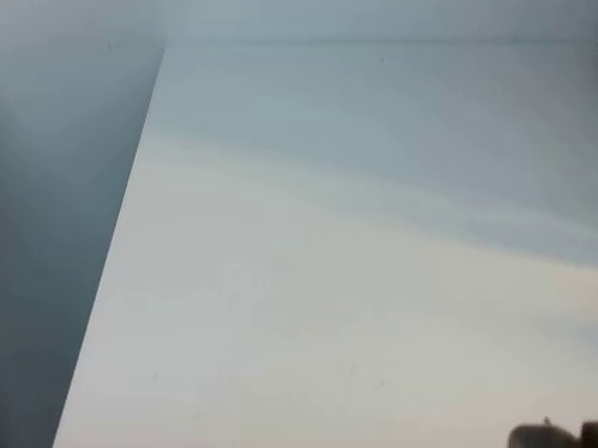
The spot at <189, 403> has a depth from the camera of 31.5 centimeters.
Between the spot at <189, 403> and the spot at <58, 33>, the distance is 32.5 centimeters.
The spot at <387, 275> lies at roughly 38.1 centimeters from the camera.
The depth of the spot at <62, 162> is 60.7 centimeters.
Of the two, the spot at <191, 19> and the spot at <209, 171>, the one nearest the camera is the spot at <209, 171>.
The spot at <58, 33> lies at roughly 55.1 centimeters from the camera.
The image puts the spot at <117, 173> at a depth of 61.4 centimeters.
